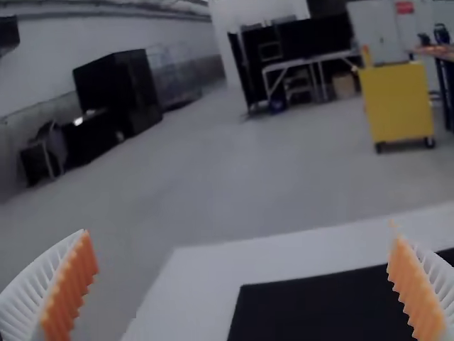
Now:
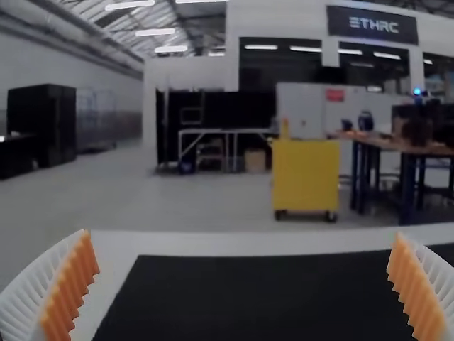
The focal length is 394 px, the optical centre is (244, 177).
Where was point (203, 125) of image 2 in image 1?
[284, 58]
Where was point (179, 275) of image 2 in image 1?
[283, 308]
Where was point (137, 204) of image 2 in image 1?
[233, 156]
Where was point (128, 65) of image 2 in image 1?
[193, 11]
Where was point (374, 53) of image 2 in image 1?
out of view
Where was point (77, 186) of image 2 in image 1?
[168, 147]
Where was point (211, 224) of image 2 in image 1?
[313, 165]
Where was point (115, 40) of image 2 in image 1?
out of view
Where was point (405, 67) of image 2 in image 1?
out of view
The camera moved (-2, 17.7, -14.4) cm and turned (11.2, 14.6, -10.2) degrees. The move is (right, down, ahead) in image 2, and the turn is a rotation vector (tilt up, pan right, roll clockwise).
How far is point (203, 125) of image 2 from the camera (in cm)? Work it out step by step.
In image 1: (284, 58)
Lens distortion: too large to triangulate
Depth ≈ 657.1 cm
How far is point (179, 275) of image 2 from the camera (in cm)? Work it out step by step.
In image 1: (283, 308)
Lens distortion: too large to triangulate
Depth ≈ 79.0 cm
